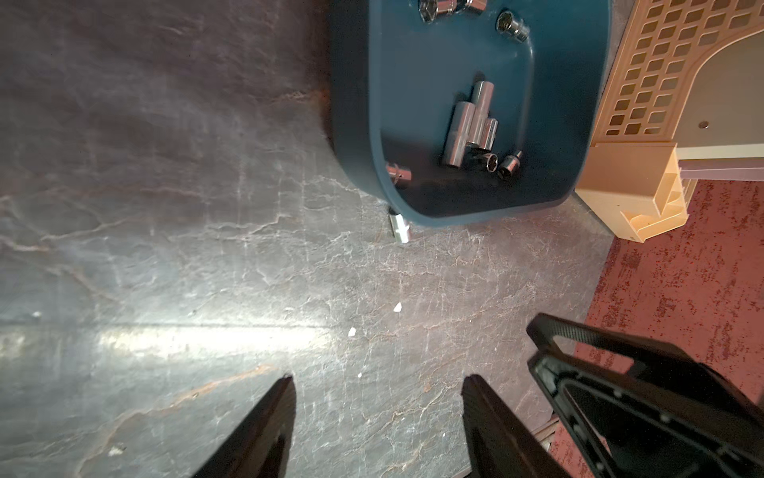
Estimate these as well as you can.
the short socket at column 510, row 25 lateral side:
Right
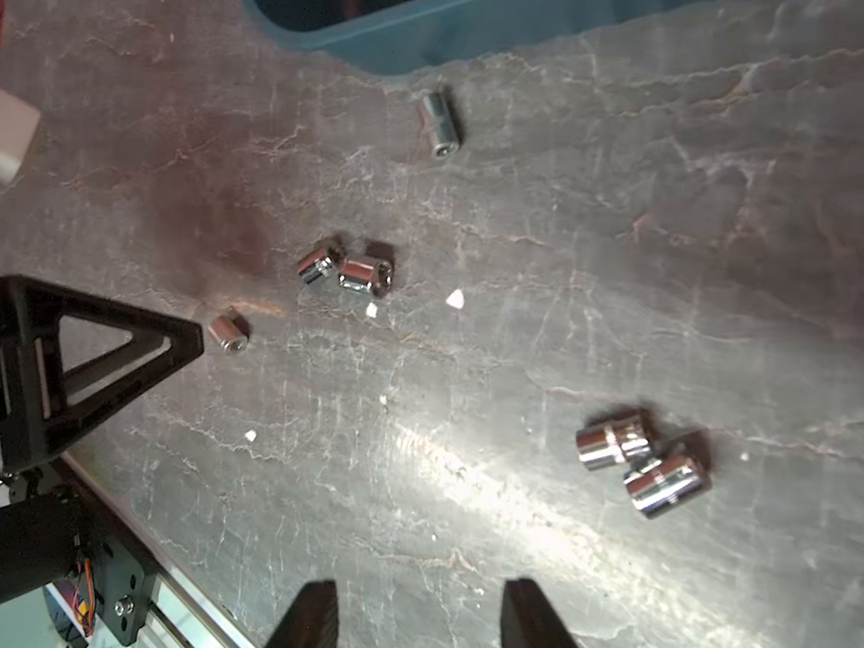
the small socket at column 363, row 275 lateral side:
Left
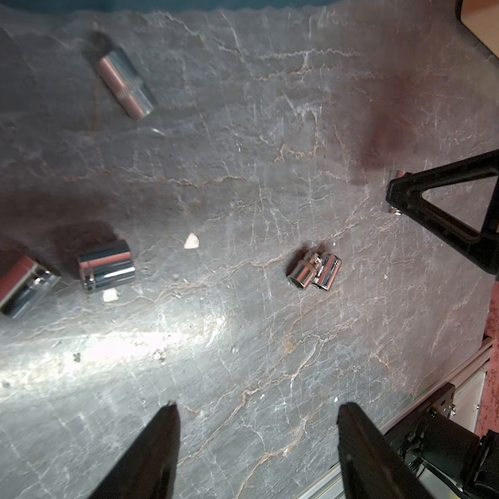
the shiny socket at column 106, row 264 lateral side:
Left
